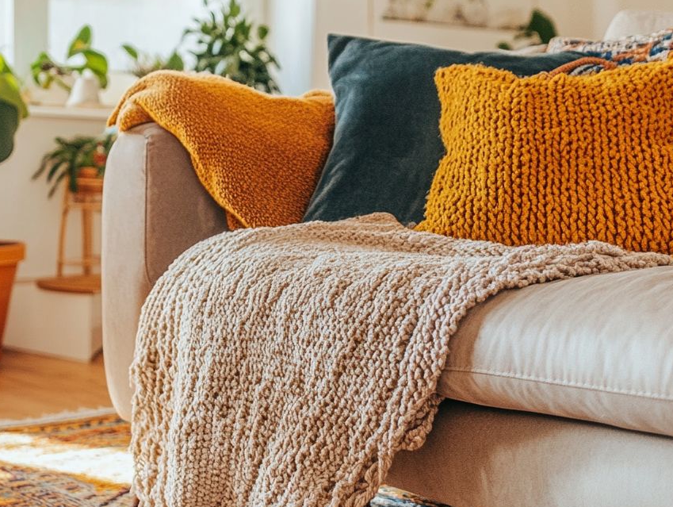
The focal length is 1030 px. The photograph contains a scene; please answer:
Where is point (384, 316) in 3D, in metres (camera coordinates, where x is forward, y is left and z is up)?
(1.18, -0.05, -0.07)

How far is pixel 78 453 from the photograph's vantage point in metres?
1.93

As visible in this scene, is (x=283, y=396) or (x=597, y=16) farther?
(x=597, y=16)

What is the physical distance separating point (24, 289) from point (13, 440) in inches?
48.7

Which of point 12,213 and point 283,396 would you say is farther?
point 12,213

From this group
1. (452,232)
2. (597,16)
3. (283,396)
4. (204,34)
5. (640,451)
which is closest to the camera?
(640,451)

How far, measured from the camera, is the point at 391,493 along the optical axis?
1.71 meters

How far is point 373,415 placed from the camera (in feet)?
3.84

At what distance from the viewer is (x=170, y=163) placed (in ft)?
5.09

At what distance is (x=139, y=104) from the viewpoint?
1.59 meters

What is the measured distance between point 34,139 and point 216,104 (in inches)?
72.1

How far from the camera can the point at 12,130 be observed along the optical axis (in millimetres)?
2792

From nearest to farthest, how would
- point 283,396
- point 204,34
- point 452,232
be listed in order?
point 283,396
point 452,232
point 204,34

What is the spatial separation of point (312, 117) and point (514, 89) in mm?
430

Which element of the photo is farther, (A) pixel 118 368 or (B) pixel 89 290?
(B) pixel 89 290

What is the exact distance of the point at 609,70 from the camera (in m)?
1.58

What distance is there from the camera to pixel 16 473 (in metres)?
1.79

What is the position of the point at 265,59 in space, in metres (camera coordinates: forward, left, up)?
(3.74, 0.26, 0.71)

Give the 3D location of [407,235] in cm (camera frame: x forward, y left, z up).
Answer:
(147, -10, 3)

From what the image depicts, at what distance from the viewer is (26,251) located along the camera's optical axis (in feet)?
10.8

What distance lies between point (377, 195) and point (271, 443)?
21.2 inches

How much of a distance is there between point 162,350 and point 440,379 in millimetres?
437

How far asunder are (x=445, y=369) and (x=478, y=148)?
462 mm
